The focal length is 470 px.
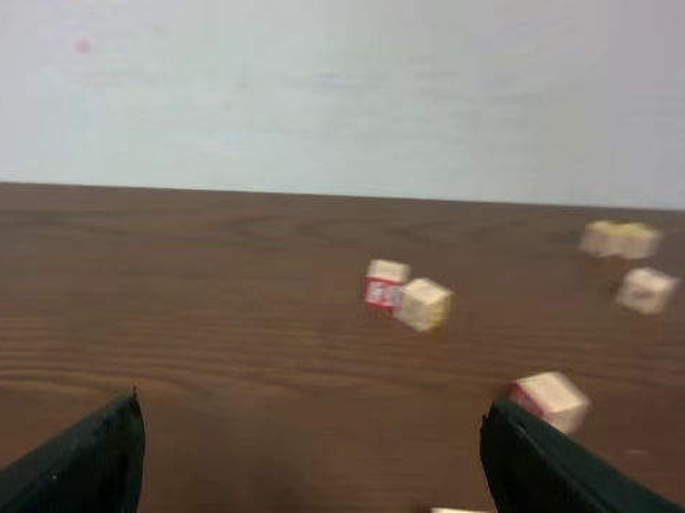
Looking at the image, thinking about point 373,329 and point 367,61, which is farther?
point 367,61

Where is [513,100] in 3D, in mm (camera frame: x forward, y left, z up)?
(592, -213, 196)

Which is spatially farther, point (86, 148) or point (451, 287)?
point (86, 148)

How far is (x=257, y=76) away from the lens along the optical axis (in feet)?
1.771

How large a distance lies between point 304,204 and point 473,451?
0.376 meters

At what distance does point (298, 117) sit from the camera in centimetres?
57.0

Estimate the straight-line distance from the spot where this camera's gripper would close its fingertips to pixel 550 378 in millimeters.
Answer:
269

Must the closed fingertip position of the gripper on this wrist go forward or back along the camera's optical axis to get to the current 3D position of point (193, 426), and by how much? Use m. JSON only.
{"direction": "forward", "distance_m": 0.192}

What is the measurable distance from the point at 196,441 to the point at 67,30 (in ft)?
1.561

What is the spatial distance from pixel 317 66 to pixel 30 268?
0.374 metres

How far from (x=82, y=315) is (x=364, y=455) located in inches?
9.84

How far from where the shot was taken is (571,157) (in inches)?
25.22

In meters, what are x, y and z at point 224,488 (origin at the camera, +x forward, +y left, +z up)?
(0.255, 0.066, -0.130)

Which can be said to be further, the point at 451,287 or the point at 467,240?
the point at 467,240

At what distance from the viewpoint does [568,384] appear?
363mm

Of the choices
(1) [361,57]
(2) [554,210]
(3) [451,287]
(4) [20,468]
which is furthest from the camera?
(2) [554,210]

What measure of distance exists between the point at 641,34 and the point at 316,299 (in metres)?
0.512

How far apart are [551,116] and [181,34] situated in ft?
1.522

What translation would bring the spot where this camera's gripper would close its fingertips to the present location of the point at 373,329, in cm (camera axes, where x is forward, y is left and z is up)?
(29.7, -3.2, -2.8)

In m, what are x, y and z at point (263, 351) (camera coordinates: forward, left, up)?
(0.354, 0.061, -0.073)

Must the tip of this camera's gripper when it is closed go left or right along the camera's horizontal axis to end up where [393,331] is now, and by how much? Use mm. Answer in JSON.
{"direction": "right", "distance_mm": 49}

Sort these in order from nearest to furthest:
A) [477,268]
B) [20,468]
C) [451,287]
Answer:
[20,468] → [451,287] → [477,268]

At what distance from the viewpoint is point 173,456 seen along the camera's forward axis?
0.267 m

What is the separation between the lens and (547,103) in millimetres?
599

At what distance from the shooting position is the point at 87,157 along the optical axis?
563 millimetres

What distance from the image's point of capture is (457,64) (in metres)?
0.562

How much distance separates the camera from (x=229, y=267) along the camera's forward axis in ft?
1.476
